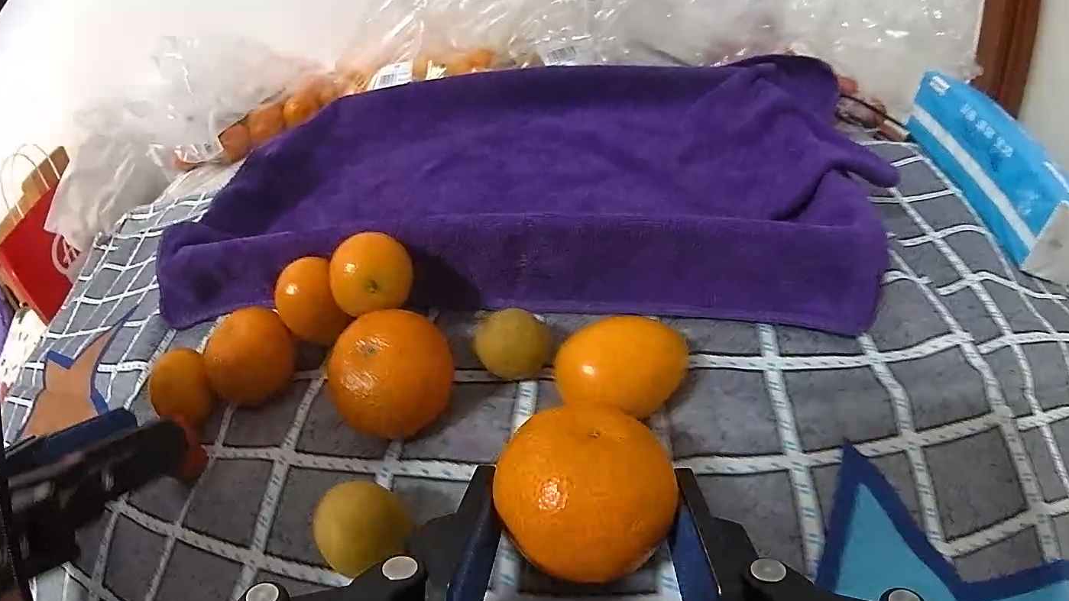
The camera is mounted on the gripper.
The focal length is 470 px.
The real-world width of the big mandarin @ 585,483 is close to 3.8 cm.
Checking the plush purple towel @ 560,190 against the grey cloth @ 976,428, the farther from the camera turns out to be the plush purple towel.
The range from the camera to the big mandarin @ 585,483 is 9.2 cm.
